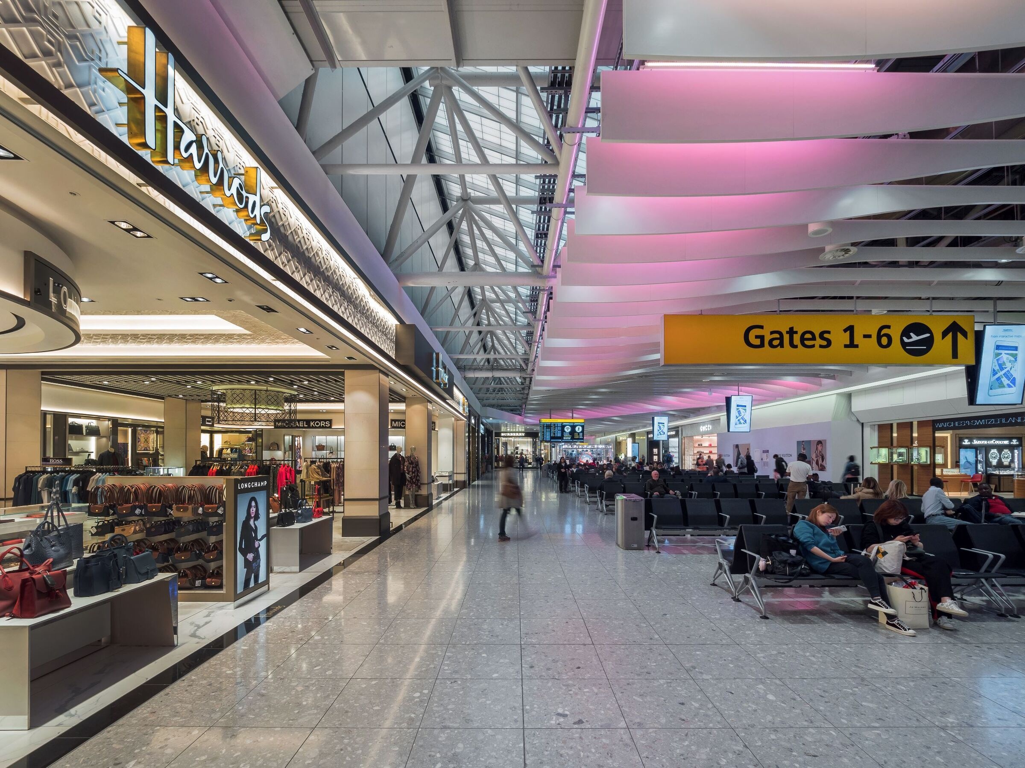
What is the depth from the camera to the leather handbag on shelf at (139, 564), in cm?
484.8
